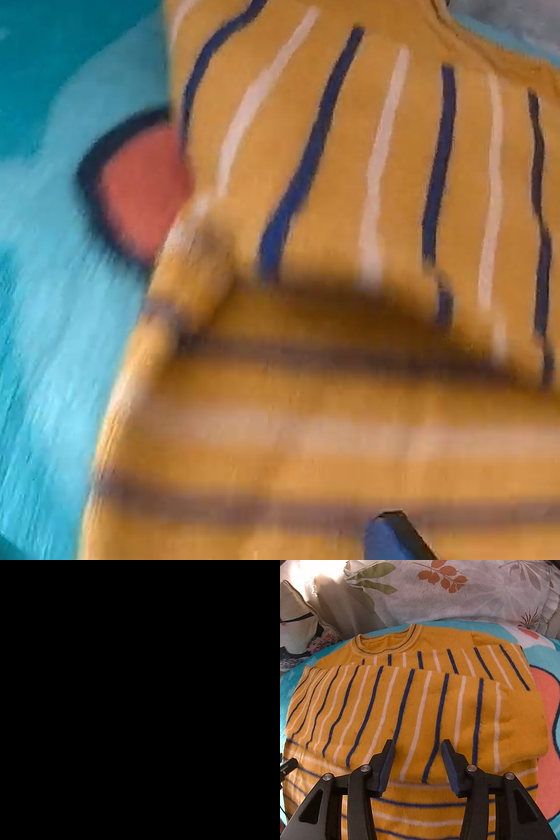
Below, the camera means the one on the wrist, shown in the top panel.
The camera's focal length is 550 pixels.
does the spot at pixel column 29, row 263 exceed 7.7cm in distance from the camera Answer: yes
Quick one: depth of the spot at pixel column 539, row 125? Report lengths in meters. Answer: The camera is 0.213m from the spot at pixel column 539, row 125.
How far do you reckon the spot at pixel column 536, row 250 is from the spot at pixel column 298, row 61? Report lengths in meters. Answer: About 0.102m.
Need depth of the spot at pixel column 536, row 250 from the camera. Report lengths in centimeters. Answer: I'd say 17.0cm.
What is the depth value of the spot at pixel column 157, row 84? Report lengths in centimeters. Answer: Looks like 19.6cm.
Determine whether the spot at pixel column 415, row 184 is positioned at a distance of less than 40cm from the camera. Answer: yes
